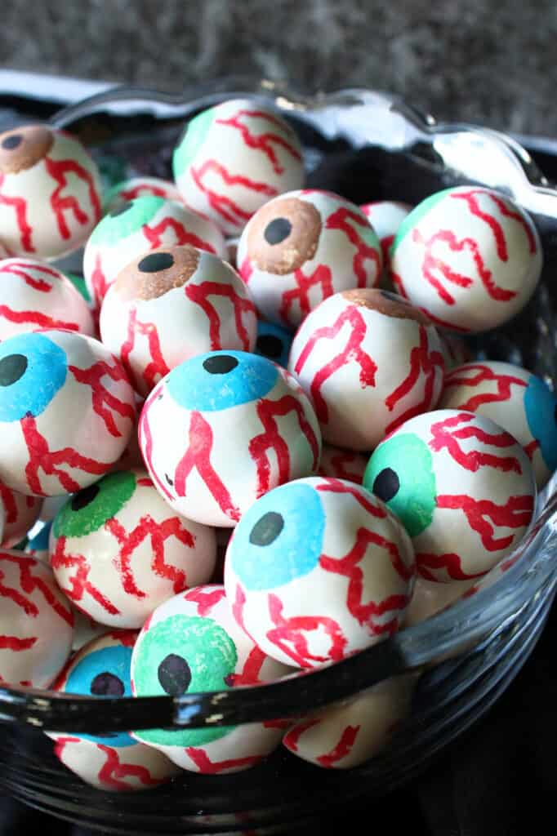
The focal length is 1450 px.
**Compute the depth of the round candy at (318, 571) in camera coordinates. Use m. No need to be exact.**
Estimated at 0.19 meters.

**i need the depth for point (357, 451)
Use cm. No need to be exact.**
It's about 23 centimeters away.

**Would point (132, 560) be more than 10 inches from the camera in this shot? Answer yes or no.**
no

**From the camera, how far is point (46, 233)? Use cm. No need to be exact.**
Maybe 26 centimeters.

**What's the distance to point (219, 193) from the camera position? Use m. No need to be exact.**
0.27 meters.

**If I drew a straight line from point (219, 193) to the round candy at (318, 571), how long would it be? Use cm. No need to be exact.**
Roughly 10 centimeters.

